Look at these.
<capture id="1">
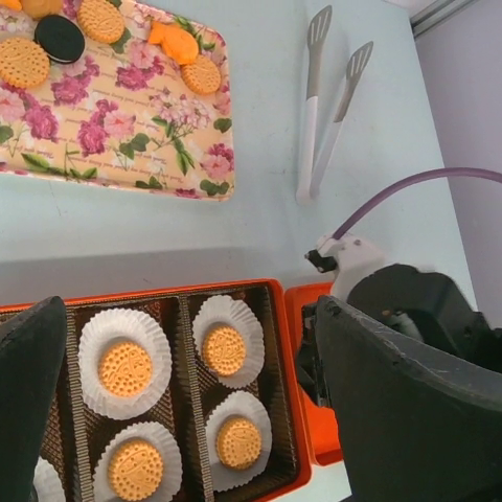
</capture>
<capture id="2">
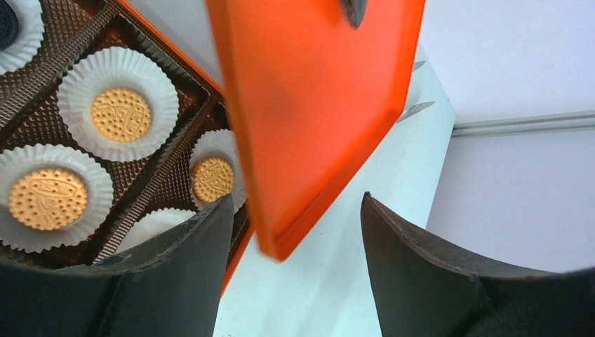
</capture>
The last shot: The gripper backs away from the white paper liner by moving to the right.
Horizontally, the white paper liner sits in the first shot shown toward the left.
